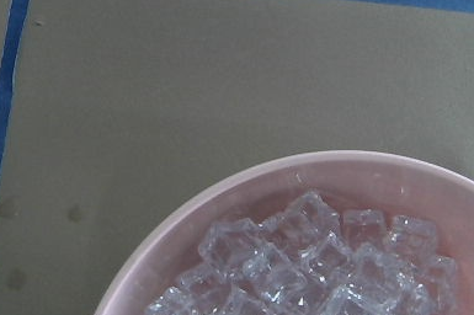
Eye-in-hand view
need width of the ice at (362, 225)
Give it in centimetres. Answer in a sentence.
The real-world width of the ice at (362, 225) is close to 1.9 cm.
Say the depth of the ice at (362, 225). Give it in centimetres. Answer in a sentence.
The camera is separated from the ice at (362, 225) by 26.6 cm.
